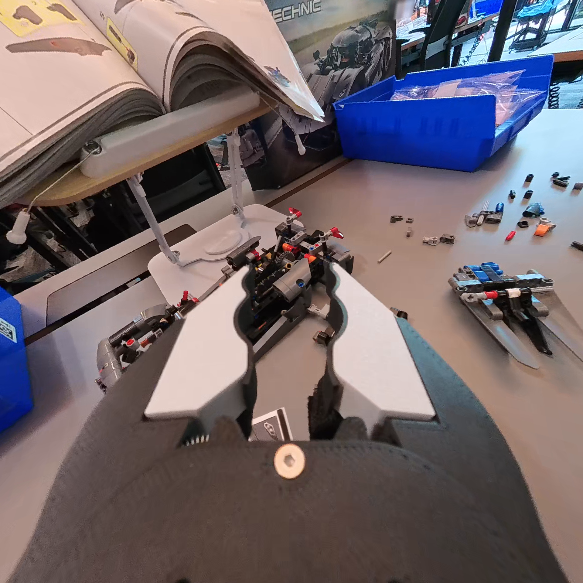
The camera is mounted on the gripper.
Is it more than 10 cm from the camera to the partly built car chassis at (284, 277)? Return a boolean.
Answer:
true
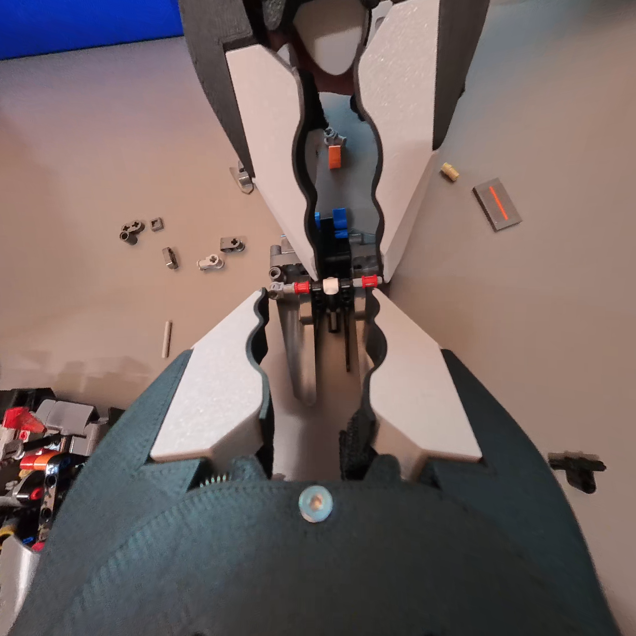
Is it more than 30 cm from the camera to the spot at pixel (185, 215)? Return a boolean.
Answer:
false
